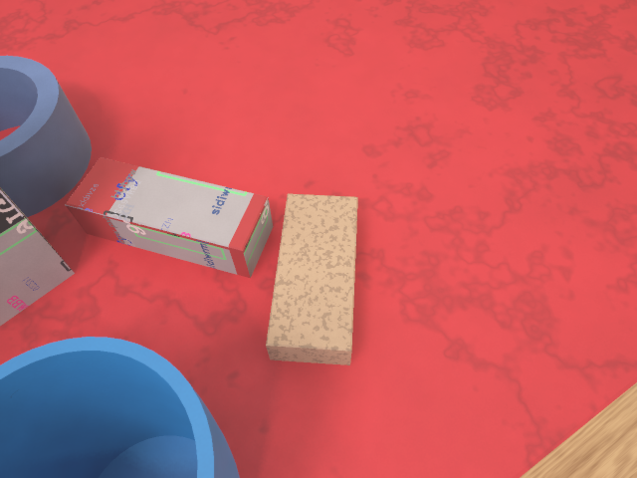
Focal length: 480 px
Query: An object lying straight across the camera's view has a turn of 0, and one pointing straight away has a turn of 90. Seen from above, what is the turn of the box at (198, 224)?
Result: ~17°.
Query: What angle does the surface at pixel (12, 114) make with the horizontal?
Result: ~90°.
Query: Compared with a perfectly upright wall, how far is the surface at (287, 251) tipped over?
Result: ~90°.
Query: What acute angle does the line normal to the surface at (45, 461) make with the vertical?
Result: ~86°.
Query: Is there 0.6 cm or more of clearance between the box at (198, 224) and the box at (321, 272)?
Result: Yes.
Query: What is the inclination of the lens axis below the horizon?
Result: ~56°.
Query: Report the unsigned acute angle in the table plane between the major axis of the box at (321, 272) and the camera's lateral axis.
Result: ~86°.
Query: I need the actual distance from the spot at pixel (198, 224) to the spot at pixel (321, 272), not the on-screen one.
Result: ~7.0 cm.
